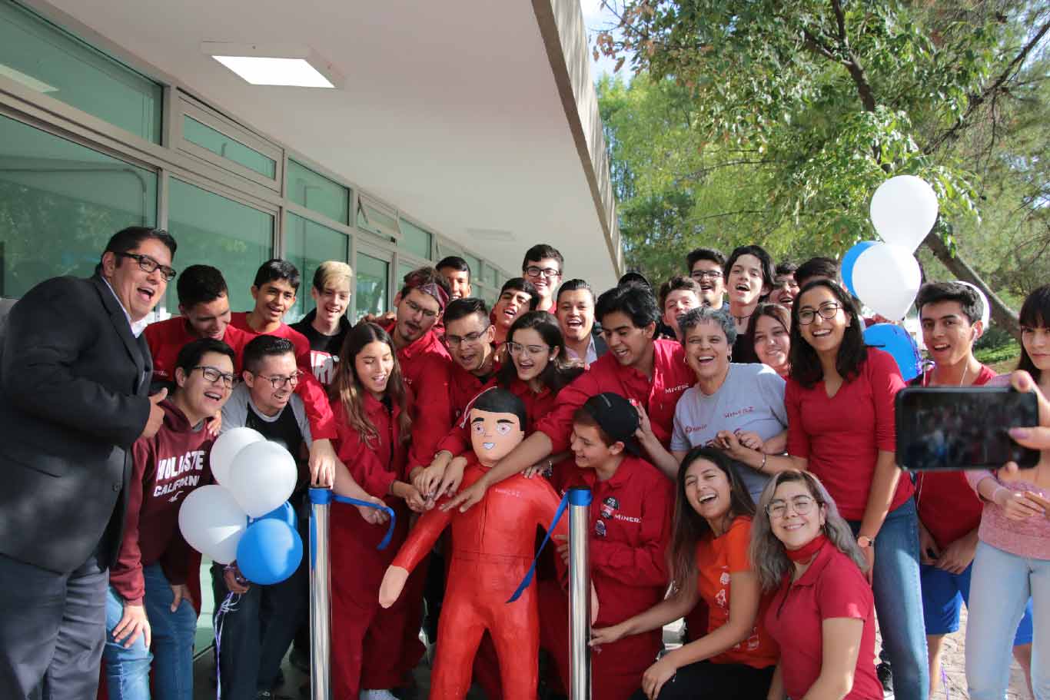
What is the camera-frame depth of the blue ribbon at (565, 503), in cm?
271.7
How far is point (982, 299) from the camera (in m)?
3.203
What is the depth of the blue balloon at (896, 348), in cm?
387.3
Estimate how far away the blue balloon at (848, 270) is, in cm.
399.4
